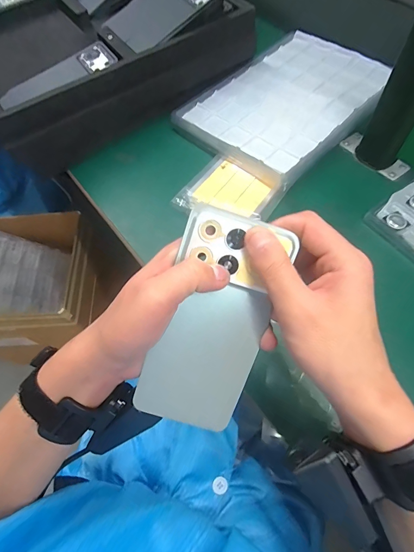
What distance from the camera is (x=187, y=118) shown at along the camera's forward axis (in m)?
0.511

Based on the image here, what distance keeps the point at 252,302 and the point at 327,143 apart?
0.350 meters

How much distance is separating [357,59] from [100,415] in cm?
65.4

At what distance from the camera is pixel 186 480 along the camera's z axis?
408 millimetres

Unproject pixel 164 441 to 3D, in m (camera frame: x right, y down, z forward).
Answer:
(-0.053, 0.208, 0.407)

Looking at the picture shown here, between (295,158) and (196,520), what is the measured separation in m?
0.437

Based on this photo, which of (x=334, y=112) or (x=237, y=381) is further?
(x=334, y=112)

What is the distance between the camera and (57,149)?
1.571ft

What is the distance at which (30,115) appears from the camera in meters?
0.426

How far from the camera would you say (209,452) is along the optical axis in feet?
1.368

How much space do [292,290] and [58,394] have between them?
170mm

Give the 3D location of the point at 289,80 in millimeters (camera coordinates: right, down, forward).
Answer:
(136, -324, 537)

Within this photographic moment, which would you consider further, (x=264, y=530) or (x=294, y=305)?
(x=264, y=530)

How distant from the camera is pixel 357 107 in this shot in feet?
1.587

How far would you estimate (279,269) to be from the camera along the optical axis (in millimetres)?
188

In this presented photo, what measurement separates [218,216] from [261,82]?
44.6 centimetres

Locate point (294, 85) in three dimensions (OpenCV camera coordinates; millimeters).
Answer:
(142, -310, 529)

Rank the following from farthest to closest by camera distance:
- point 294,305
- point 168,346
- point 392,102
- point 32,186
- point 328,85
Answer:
point 32,186
point 328,85
point 392,102
point 168,346
point 294,305

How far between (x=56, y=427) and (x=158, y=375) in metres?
0.077

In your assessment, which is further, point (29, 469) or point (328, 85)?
point (328, 85)

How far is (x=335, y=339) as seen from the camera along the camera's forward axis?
7.12 inches

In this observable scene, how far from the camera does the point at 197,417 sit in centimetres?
24.3

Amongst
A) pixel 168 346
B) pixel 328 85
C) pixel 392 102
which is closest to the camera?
pixel 168 346
